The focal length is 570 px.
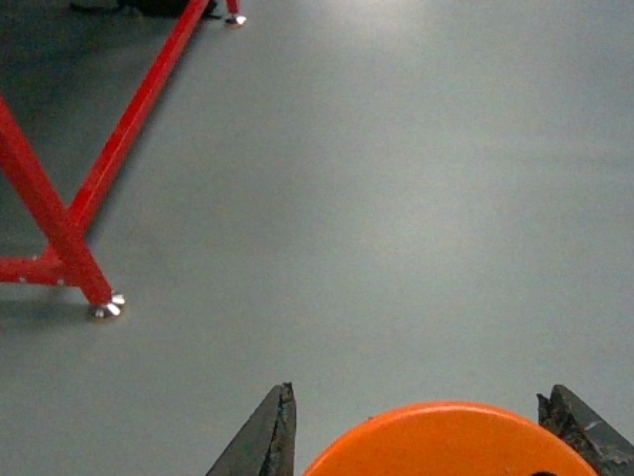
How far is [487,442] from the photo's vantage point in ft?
0.229

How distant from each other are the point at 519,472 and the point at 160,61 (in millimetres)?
1974

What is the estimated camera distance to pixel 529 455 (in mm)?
70

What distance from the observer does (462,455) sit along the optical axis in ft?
0.227

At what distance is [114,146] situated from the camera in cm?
156.7

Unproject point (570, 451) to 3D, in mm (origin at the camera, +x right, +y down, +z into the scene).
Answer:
(32, 27, 71)

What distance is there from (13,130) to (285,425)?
103.2 cm

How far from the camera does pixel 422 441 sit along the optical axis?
7.0 cm

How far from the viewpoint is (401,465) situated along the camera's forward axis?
0.069 meters

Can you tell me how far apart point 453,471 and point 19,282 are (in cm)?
139.6

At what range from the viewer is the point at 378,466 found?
0.228 ft

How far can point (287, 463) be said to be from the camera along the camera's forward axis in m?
0.088

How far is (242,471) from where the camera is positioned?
0.069m

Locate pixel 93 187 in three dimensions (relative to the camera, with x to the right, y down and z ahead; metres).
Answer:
(-0.546, -0.124, 1.457)

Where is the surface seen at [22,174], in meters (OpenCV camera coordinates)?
(-0.500, -0.108, 1.018)
